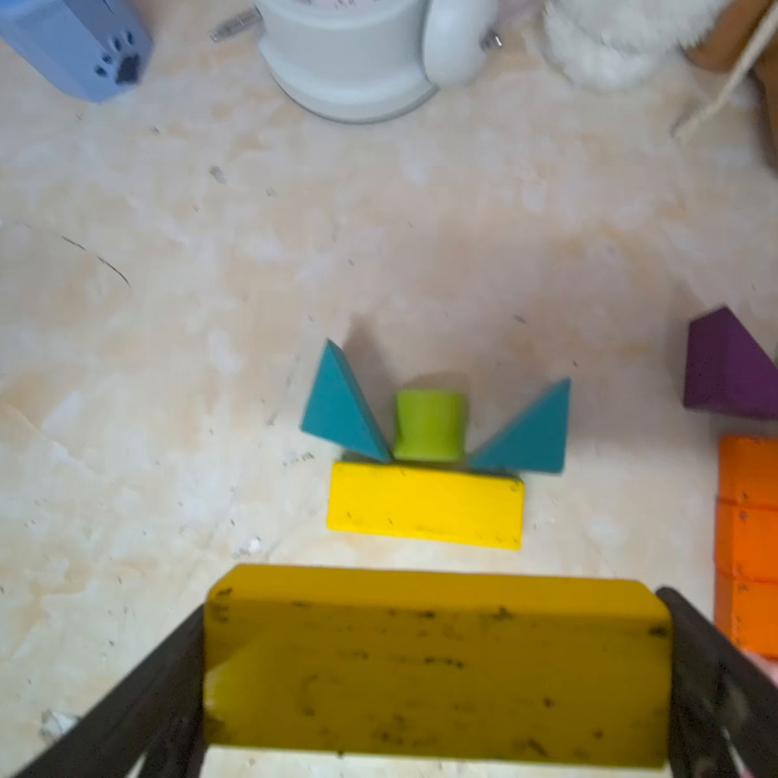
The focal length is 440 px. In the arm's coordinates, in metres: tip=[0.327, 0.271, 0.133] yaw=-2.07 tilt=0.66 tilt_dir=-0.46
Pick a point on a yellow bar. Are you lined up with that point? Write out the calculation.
Yellow bar: pixel (434, 679)
Going straight down, the gripper lands at: (421, 632)
Offset right in the image ≈ 0.003 m
Offset up in the image ≈ -0.002 m
Image right, in the arm's axes = (cos(yaw), sin(yaw)) = (cos(-2.07), sin(-2.07)) = (-0.479, -0.878)
Image up, in the arm's axes = (-sin(yaw), cos(yaw)) = (0.878, -0.479)
Move = offset right * image right + offset up * image up = 0.003 * (-0.479, -0.878) + (-0.002) * (0.878, -0.479) = (-0.003, -0.002) m
Target = tip + move = (0.327, 0.271) + (-0.003, -0.002) = (0.324, 0.269) m
Length of the move = sqrt((-0.003)^2 + (-0.002)^2) = 0.004 m
Lined up (within 0.02 m)? 0.004 < 0.02, so yes
